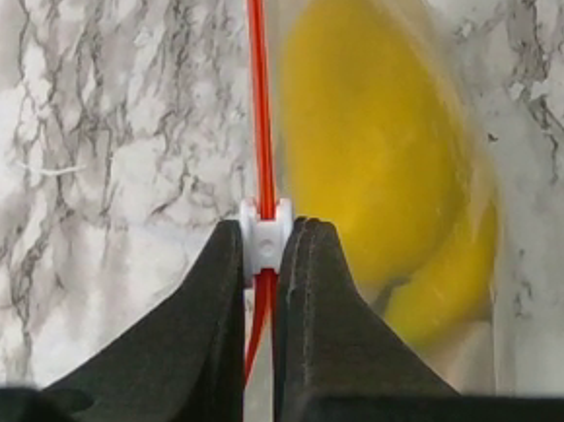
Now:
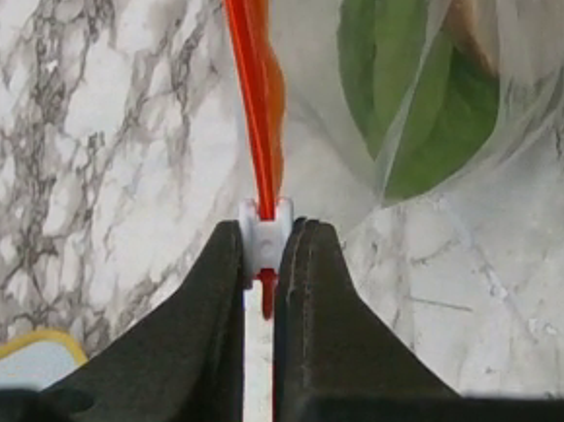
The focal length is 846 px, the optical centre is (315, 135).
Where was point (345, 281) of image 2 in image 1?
on the gripper
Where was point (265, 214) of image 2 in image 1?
on the gripper
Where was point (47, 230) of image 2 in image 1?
out of view
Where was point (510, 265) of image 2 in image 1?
out of view
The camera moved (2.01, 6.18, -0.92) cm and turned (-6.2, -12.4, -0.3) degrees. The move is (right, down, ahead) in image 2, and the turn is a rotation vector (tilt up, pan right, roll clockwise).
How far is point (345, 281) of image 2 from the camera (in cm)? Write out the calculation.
Same point in image 1: it moves with the camera, so can't triangulate
Depth by eye ≈ 11.1 cm
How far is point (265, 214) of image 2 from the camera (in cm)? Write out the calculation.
Same point in image 1: it moves with the camera, so can't triangulate
Depth by eye ≈ 14.3 cm
